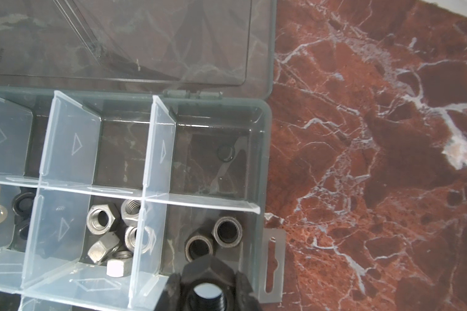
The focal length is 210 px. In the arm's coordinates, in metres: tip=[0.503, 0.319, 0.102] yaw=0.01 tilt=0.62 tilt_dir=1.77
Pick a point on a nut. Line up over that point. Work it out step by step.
Nut: pixel (206, 274)
Spot straight below the gripper: (202, 283)
Error right in the picture ~ 0.003 m
Error up in the picture ~ 0.008 m
Picture right, in the arm's axes = (cos(yaw), sin(yaw)) = (cos(0.01), sin(0.01)) = (1.000, 0.010)
Picture up, in the arm's axes = (-sin(yaw), cos(yaw)) = (-0.010, 1.000)
Move = error right * picture right + error up * picture up = 0.003 * (1.000, 0.010) + 0.008 * (-0.010, 1.000) = (0.003, 0.008) m
Target = tip + move = (0.503, 0.319) + (0.003, 0.008) = (0.506, 0.327) m
Length of the move = sqrt(0.003**2 + 0.008**2) = 0.009 m
Lined up already (within 0.02 m)? 0.009 < 0.02, so yes
